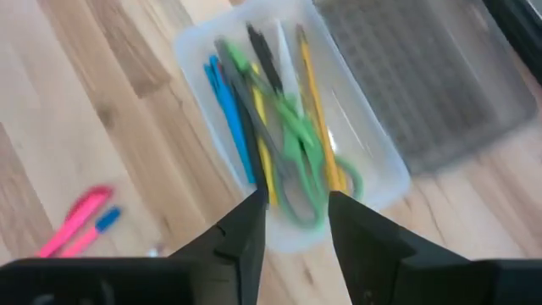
If the arms must not cross, with one working from the image's left and the other from its right, which object goes to the right arm, the yellow pencil at (315, 101) or the blue pen at (229, 113)?
The yellow pencil.

In a top-to-bottom list of what's in the photo, would the green-handled scissors at (299, 148) be placed after the yellow pencil at (315, 101)?
Yes.

Which side of the blue pen at (229, 113) needs a block so the yellow pencil at (315, 101) can't slide sideways into it, left or right, from the camera's view?
Right.

